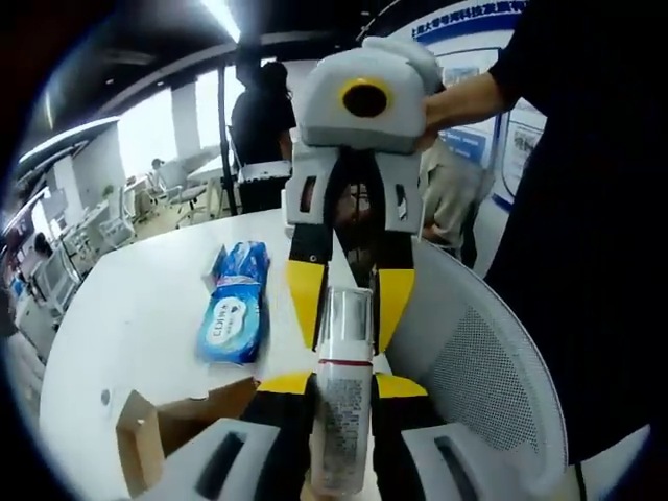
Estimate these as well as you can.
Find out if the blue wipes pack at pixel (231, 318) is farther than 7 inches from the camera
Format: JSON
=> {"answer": true}
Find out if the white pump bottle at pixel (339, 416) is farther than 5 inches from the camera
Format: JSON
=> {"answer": false}
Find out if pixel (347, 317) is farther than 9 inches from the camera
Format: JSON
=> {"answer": false}
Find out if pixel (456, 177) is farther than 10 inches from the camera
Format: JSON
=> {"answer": true}
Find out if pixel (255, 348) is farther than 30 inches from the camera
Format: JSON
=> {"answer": false}
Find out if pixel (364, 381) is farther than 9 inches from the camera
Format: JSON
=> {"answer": false}
